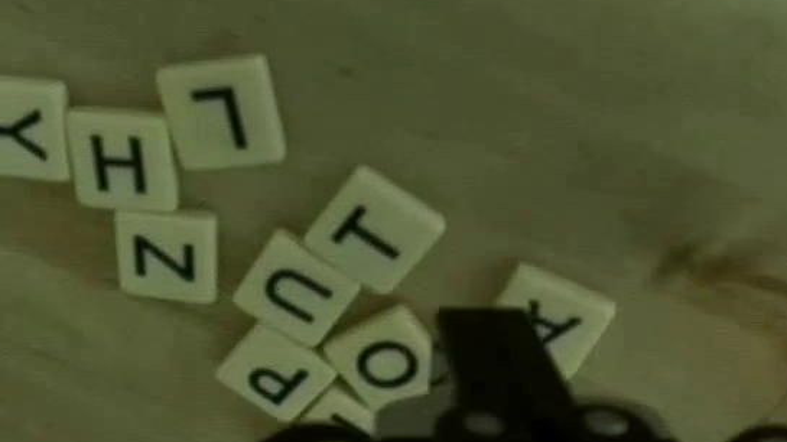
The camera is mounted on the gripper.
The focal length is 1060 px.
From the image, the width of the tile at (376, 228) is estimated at 19 millimetres.
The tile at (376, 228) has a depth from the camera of 185 millimetres.
